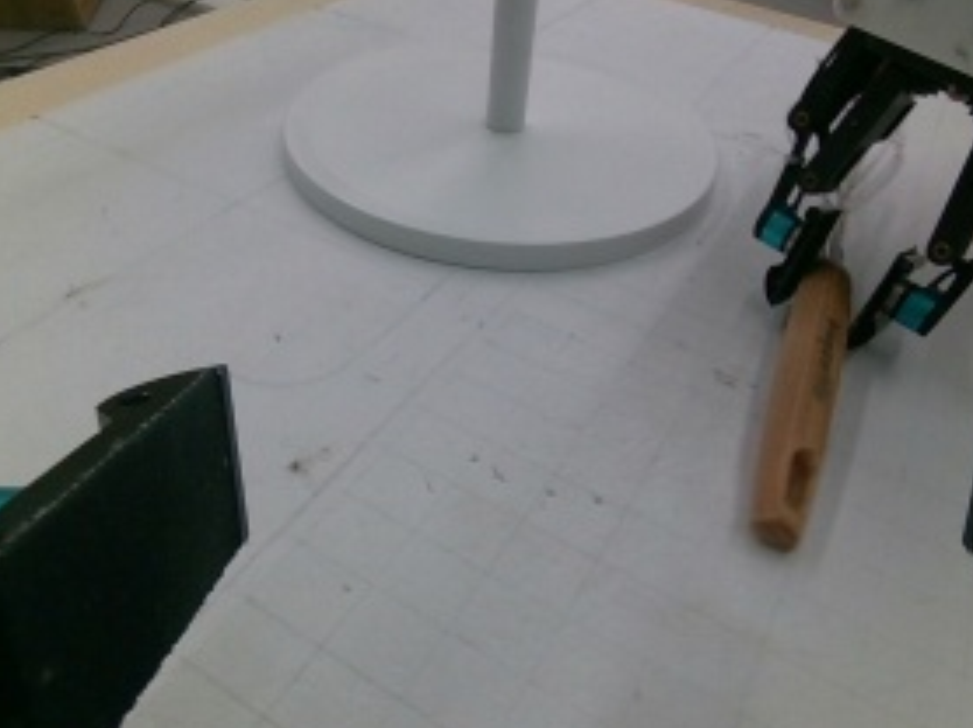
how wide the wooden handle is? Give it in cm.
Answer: 2
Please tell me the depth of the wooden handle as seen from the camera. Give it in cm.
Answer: 26
